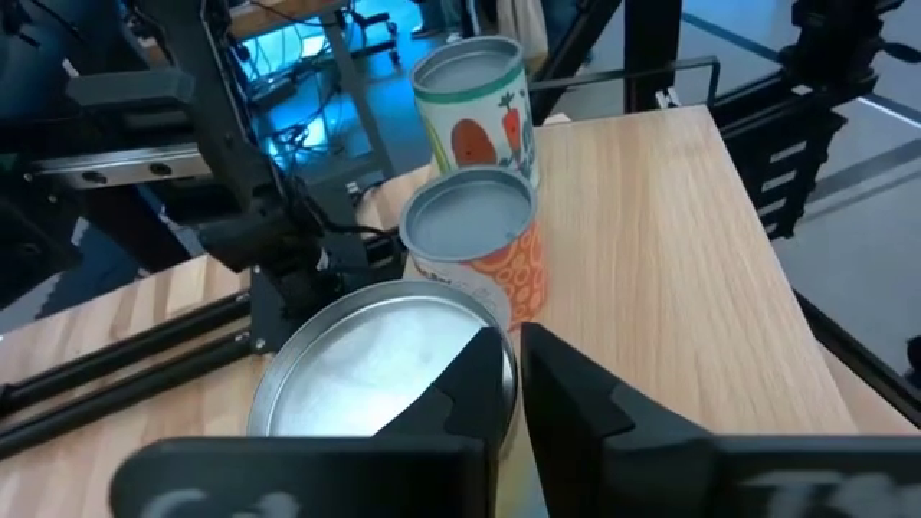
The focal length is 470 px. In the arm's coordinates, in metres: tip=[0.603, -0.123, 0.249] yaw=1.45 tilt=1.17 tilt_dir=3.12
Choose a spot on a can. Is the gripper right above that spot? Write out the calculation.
Can: at (468, 79)
Going straight down, the gripper lands at: (550, 494)
Gap right in the picture ≈ -0.008 m
Gap up in the picture ≈ 0.157 m
Picture right, in the arm's axes = (cos(yaw), sin(yaw)) = (cos(1.45), sin(1.45)) = (0.121, 0.993)
Picture up, in the arm's axes = (-sin(yaw), cos(yaw)) = (-0.993, 0.121)
Move = gap right × picture right + gap up × picture up = -0.008 × (0.121, 0.993) + 0.157 × (-0.993, 0.121) = (-0.157, 0.011) m
Target = tip + move = (0.603, -0.123) + (-0.157, 0.011) = (0.446, -0.112) m
Distance to move = √((-0.157)² + 0.011²) = 0.157 m
Lined up (within 0.02 m)? 0.157 ≥ 0.02, so no
